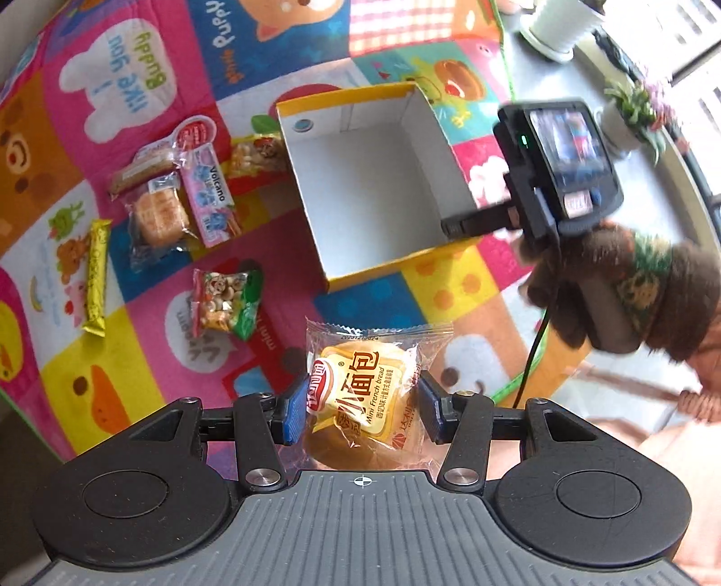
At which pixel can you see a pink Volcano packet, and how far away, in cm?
(211,193), 32.8 cm

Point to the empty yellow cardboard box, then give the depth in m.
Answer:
[373,198], 0.373 m

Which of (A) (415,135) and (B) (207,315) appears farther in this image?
(A) (415,135)

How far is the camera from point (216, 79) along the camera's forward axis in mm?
328

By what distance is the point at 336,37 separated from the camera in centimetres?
36.0

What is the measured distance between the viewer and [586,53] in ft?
3.837

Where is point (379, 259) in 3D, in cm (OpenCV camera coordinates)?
(1.9, -4.2, 36.6)

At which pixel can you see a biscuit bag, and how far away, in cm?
(223,299), 31.9 cm

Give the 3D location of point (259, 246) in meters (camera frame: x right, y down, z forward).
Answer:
(-0.112, -0.056, 0.350)

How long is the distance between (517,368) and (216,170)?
431 millimetres

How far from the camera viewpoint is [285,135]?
0.345 meters

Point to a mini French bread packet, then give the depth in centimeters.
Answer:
(365, 397), 12.5 centimeters

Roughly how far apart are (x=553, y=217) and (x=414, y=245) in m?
0.209

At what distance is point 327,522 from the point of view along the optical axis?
4.9 cm

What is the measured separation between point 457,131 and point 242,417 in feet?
1.471

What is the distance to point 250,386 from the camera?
33.0cm

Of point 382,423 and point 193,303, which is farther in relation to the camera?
point 193,303

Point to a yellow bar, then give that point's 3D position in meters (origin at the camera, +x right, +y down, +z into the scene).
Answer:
(95, 275), at (-0.310, -0.026, 0.297)

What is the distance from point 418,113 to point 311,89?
0.154 m

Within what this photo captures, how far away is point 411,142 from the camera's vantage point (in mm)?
385

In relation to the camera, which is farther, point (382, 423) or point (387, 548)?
point (382, 423)

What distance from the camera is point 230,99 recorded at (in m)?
0.361
